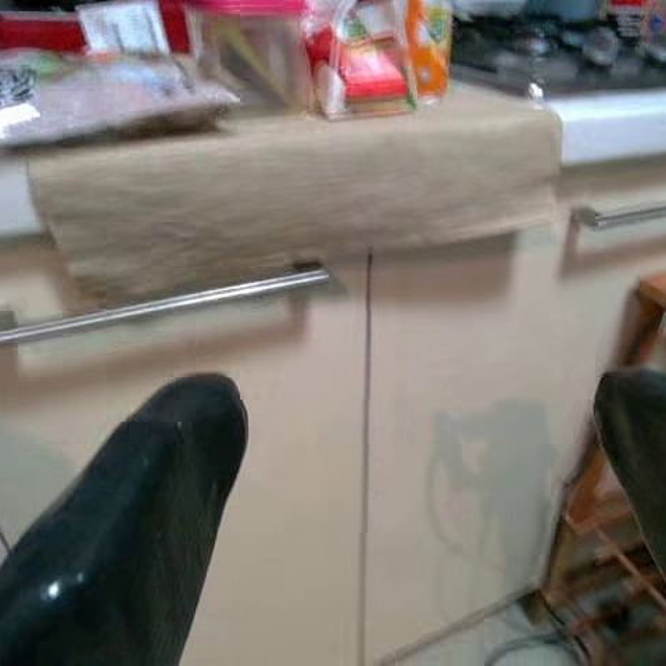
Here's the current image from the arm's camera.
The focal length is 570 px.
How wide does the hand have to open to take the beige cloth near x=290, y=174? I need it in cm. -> ~8.0 cm
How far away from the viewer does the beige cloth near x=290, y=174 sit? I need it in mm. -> ~300 mm
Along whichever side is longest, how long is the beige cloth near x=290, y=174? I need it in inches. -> ~11.9 in
